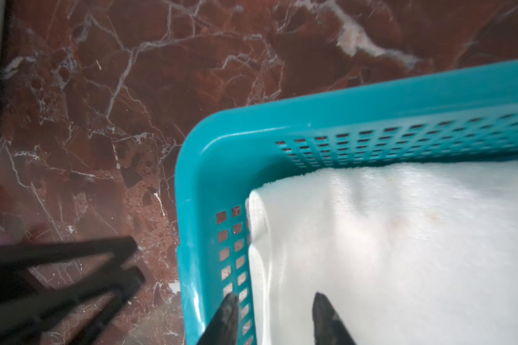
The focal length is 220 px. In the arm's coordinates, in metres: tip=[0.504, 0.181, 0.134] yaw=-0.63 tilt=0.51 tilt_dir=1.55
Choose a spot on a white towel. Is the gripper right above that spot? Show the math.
White towel: at (450, 258)
Where the gripper would land: (297, 252)
Offset right in the image ≈ 0.093 m
Offset up in the image ≈ 0.000 m
Image right, in the arm's axes = (cos(yaw), sin(yaw)) = (cos(-0.63), sin(-0.63)) = (0.808, -0.589)
Image up, in the arm's axes = (-sin(yaw), cos(yaw)) = (0.589, 0.808)
Move = offset right × image right + offset up × image up = 0.093 × (0.808, -0.589) + 0.000 × (0.589, 0.808) = (0.075, -0.055) m
Goal = tip + move = (0.504, 0.181) + (0.075, -0.055) = (0.579, 0.126) m
Length of the move = √(0.075² + (-0.055)²) = 0.093 m
Lined up (within 0.02 m)? 0.093 ≥ 0.02, so no
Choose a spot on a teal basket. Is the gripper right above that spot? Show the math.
Teal basket: at (516, 110)
Where the gripper would land: (297, 252)
Offset right in the image ≈ 0.088 m
Offset up in the image ≈ 0.073 m
Image right, in the arm's axes = (cos(yaw), sin(yaw)) = (cos(-0.63), sin(-0.63)) = (0.808, -0.589)
Image up, in the arm's axes = (-sin(yaw), cos(yaw)) = (0.589, 0.808)
Move = offset right × image right + offset up × image up = 0.088 × (0.808, -0.589) + 0.073 × (0.589, 0.808) = (0.114, 0.007) m
Goal = tip + move = (0.504, 0.181) + (0.114, 0.007) = (0.618, 0.188) m
Length of the move = √(0.114² + 0.007²) = 0.114 m
Lined up (within 0.02 m)? 0.114 ≥ 0.02, so no
